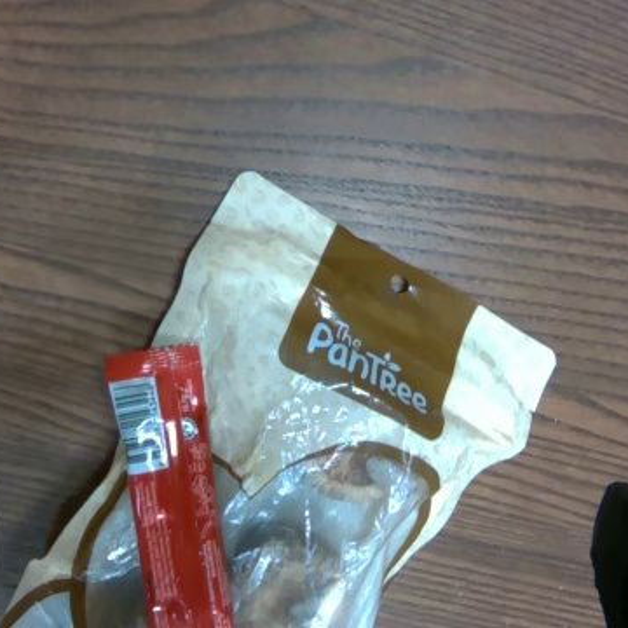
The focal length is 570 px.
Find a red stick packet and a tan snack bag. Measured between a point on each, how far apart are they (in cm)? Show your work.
Red stick packet: at (156, 377), depth ≈ 19.9 cm
Tan snack bag: at (377, 381), depth ≈ 20.7 cm
Difference in the image plane ≈ 7.9 cm
Depth difference = 20.7 - 19.9 = 0.8 cm
Total distance = √(difference in the image plane² + depth difference²) = √(7.9² + 0.8²) = 7.9 cm
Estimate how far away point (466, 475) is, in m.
0.23
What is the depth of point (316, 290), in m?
0.21
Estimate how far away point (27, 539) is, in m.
0.22
